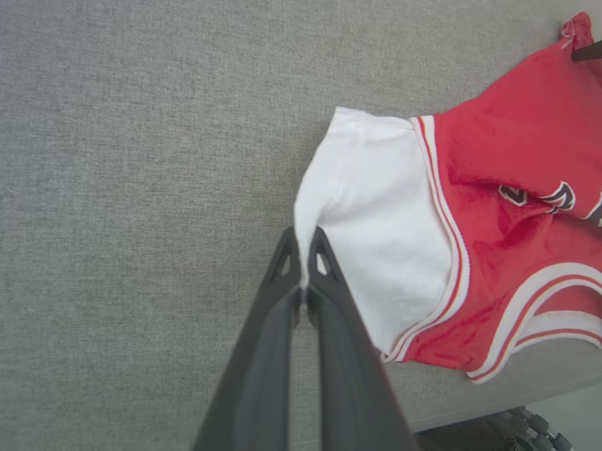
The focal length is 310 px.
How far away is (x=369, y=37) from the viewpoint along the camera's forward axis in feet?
0.684

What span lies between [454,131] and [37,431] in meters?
0.278

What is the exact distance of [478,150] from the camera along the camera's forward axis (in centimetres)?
19.8

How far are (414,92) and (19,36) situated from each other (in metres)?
0.235

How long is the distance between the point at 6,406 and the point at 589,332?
1.253 ft

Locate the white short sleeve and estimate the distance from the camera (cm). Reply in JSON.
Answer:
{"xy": [380, 251], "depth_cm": 16.0}

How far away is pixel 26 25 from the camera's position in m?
0.143

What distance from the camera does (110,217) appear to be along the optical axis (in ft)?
0.475

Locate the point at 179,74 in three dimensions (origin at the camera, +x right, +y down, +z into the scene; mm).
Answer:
(-67, -83, 163)

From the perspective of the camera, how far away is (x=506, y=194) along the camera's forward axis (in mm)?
213

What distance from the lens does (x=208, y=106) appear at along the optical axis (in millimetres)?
165

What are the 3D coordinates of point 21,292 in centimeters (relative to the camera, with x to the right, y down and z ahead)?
(-12.6, 3.0, 13.1)

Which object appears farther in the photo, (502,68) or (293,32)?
(502,68)

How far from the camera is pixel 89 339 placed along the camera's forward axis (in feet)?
0.456

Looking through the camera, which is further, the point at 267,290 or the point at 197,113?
the point at 197,113

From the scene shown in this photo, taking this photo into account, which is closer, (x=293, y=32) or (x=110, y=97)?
(x=110, y=97)

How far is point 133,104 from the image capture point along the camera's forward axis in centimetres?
15.3

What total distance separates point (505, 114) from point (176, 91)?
23.4 centimetres
